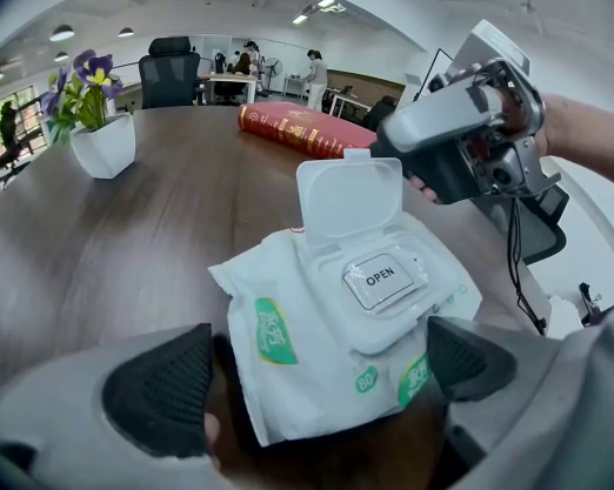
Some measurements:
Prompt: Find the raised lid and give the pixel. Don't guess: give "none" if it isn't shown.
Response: (349, 199)

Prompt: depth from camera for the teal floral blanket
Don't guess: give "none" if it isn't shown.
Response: none

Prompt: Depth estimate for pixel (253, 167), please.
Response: 230 mm

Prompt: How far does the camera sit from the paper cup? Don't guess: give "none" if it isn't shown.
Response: none

